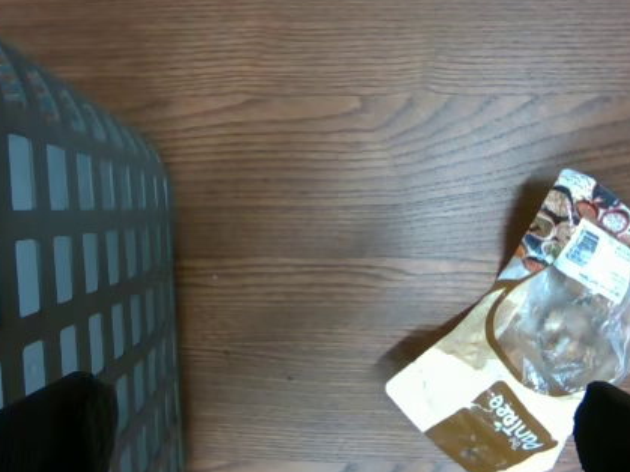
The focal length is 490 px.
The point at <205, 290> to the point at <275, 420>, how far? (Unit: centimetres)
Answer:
I'd say 11.6cm.
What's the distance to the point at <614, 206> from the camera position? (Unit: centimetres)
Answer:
Looks like 31.4cm.
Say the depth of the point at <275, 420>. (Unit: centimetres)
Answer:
It's 38.9cm away.
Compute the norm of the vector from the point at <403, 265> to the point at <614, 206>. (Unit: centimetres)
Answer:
14.9cm or so.
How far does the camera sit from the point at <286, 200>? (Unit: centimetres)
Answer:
Approximately 37.7cm.
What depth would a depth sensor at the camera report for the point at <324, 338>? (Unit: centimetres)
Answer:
It's roughly 38.1cm from the lens.
